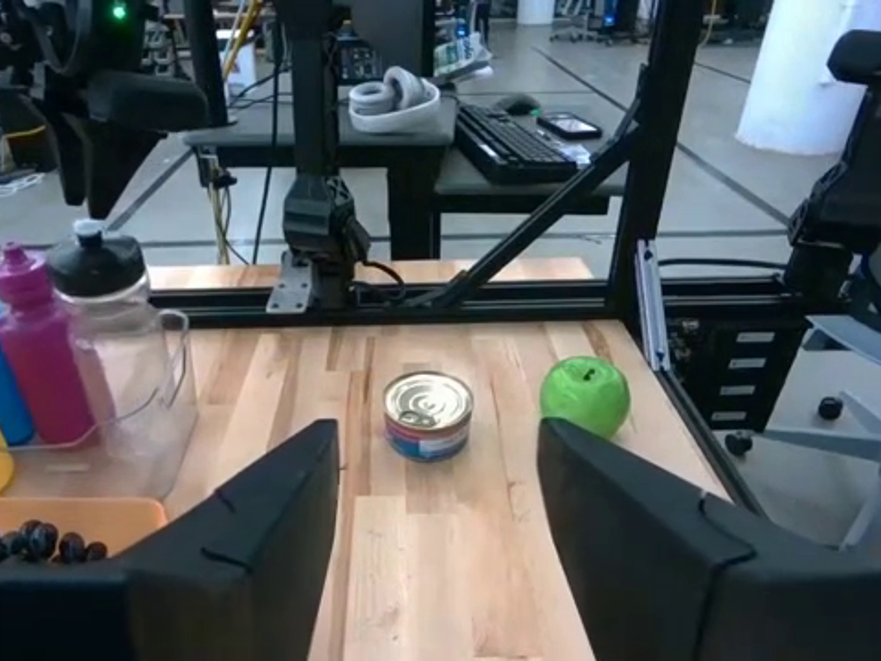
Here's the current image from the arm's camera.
[request] Which half of the photo would you search to find the black lid, left or right?
[reply] Left.
[request] Seen from the camera, does reaching the apple from its left put the hand between the black lid and the apple?
[reply] Yes.
[request] Rotating the picture 90 degrees counterclockwise, which would sit farther left, the apple or the black lid?
[reply] The black lid.
[request] Which half of the photo could be discarded by mistake without losing the apple, left or right?
[reply] Left.
